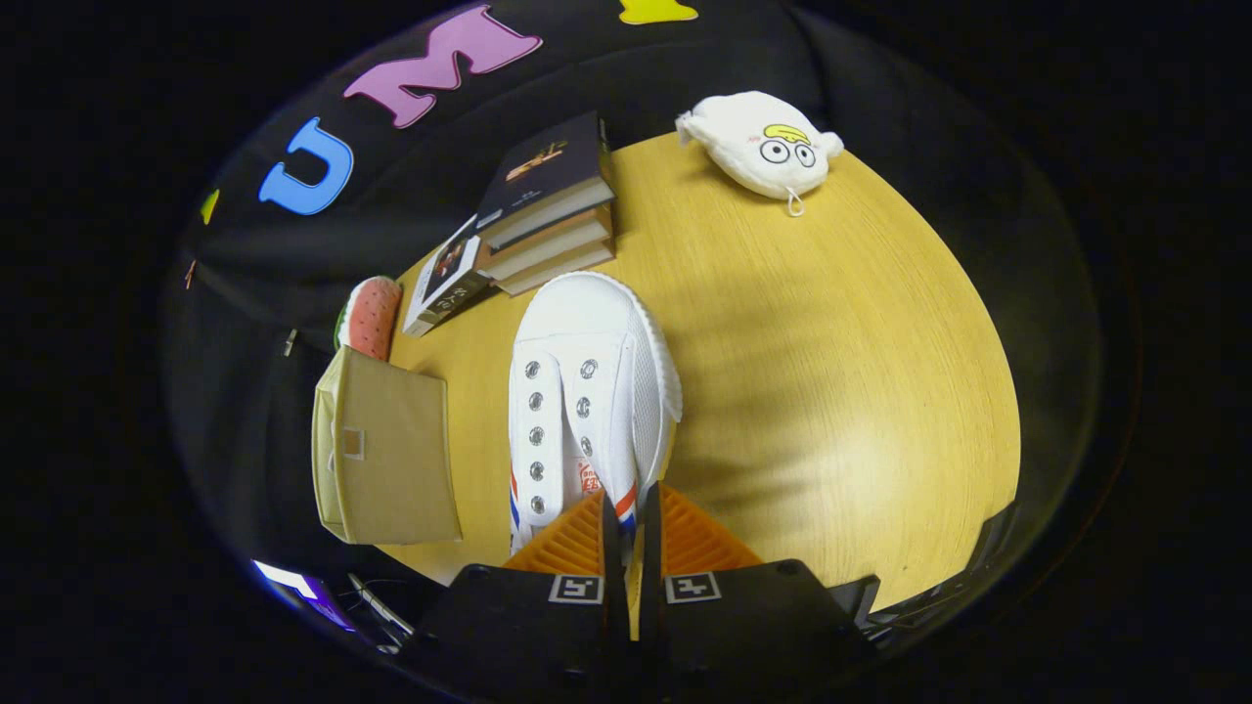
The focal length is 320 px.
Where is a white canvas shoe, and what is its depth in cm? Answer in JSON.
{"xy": [587, 390], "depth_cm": 13.8}
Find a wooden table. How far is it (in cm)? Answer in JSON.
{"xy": [832, 390], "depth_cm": 22.6}
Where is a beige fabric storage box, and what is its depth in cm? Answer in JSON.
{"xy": [387, 450], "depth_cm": 28.7}
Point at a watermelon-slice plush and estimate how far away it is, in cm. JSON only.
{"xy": [369, 315], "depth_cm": 52.1}
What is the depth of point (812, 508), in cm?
20.1
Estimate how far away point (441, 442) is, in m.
0.375
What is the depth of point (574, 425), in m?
0.137
